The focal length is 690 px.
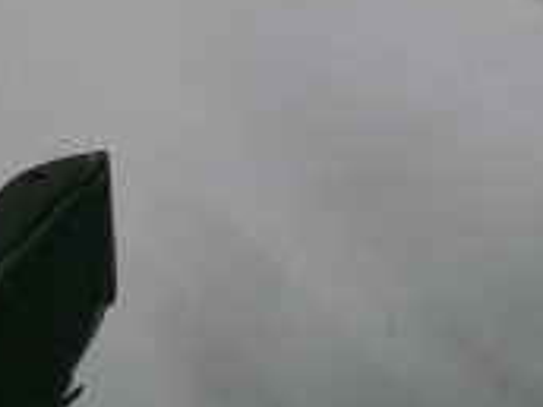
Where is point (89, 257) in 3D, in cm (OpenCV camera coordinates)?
(-2.2, 0.6, 8.6)

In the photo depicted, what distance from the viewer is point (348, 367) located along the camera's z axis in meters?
0.130

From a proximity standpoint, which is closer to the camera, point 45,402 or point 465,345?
point 45,402

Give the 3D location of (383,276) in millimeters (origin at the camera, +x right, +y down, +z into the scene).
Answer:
(23, 14, 139)

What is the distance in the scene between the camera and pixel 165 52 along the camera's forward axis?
0.184 metres

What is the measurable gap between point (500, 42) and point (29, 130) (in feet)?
0.398

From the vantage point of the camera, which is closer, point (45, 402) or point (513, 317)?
point (45, 402)

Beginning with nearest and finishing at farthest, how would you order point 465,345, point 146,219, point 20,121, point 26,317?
point 26,317 → point 465,345 → point 146,219 → point 20,121

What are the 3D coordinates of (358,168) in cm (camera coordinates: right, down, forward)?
(2.0, -0.8, 15.5)

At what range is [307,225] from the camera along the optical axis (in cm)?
14.8

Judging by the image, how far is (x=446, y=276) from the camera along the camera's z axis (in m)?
0.138

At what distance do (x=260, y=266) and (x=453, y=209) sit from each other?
0.140ft

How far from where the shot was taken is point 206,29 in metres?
0.187

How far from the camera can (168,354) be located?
0.136 m

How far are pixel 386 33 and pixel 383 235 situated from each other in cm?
6.2

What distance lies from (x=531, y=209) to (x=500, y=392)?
1.59 inches

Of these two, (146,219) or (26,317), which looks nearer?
(26,317)

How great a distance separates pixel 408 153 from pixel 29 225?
0.099 meters

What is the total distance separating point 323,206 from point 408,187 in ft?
0.063

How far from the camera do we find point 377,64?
0.564 ft

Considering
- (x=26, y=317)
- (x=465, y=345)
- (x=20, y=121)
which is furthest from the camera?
(x=20, y=121)

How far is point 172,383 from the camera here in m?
0.133

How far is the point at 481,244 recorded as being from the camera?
0.461 feet
